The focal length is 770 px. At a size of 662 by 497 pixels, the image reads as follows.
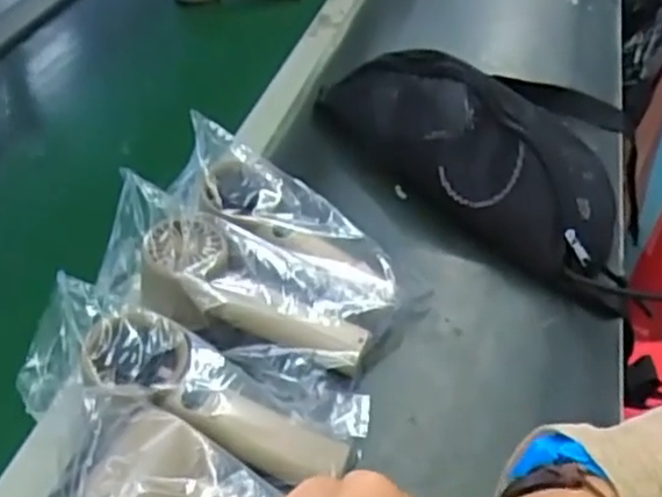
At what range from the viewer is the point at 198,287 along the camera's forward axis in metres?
0.479

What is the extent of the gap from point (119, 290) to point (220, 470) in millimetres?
188

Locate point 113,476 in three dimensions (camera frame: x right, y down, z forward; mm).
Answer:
(-104, 109, 369)

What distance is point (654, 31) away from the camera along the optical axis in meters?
1.204

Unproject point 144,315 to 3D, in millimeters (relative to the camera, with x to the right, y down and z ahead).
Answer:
(-107, 38, 442)

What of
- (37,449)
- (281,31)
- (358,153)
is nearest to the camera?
(37,449)

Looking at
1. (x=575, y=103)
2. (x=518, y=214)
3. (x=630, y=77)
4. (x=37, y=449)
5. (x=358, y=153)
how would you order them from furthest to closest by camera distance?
(x=630, y=77) > (x=575, y=103) > (x=358, y=153) > (x=518, y=214) > (x=37, y=449)

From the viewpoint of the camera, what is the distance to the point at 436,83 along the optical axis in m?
0.641

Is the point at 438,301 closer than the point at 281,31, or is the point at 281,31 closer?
the point at 438,301

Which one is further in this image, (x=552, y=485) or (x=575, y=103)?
(x=575, y=103)

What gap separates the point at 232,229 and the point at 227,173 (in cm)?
5.0

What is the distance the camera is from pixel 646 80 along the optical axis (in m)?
1.087

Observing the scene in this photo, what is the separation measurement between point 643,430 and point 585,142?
0.404 meters

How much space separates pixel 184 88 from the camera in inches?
37.87

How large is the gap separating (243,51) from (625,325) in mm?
610

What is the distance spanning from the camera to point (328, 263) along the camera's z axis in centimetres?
51.9

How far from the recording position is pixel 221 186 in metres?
0.529

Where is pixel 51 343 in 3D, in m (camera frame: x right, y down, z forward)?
(-0.156, 0.053, 0.428)

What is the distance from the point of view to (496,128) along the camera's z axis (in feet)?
1.974

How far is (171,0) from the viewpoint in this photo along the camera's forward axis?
0.858 metres

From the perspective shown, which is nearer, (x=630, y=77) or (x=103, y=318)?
(x=103, y=318)

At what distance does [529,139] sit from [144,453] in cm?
37.2

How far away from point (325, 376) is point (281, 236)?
102 mm
